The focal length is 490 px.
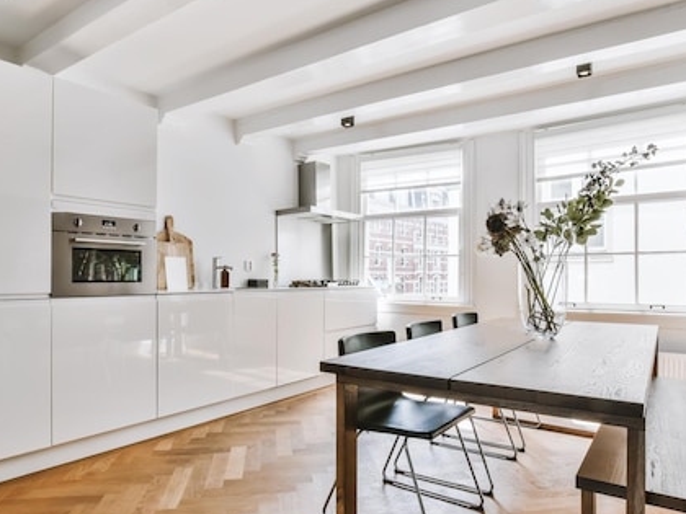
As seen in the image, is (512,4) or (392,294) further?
(392,294)

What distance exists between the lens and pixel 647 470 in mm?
1583

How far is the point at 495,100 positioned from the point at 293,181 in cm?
242

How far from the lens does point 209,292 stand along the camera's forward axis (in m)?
3.91

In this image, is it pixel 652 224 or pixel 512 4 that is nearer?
pixel 512 4

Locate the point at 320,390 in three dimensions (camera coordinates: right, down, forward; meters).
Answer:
(-0.23, 1.38, 5.03)

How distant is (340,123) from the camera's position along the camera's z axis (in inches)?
197

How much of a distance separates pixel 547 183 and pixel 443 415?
331 centimetres

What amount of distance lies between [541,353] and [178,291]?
267cm

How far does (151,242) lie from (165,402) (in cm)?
117

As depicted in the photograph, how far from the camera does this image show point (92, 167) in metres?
3.26

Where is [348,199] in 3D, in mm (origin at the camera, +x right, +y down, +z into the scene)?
(71, -699, 6127)

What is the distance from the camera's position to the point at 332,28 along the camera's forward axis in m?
3.35

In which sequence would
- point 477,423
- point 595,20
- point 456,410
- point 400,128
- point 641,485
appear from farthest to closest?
point 400,128, point 477,423, point 595,20, point 456,410, point 641,485

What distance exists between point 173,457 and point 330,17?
3.00 metres

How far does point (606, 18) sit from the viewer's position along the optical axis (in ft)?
10.4

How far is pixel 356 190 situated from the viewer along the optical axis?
20.0ft

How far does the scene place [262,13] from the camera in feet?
10.3

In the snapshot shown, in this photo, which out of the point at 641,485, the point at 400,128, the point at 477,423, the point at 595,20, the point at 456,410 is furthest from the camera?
the point at 400,128

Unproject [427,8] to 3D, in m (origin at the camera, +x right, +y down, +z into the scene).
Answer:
(0.48, -1.42, 2.89)

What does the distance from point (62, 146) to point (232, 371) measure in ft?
6.79

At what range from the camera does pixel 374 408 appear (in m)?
2.48

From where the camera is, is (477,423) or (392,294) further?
(392,294)
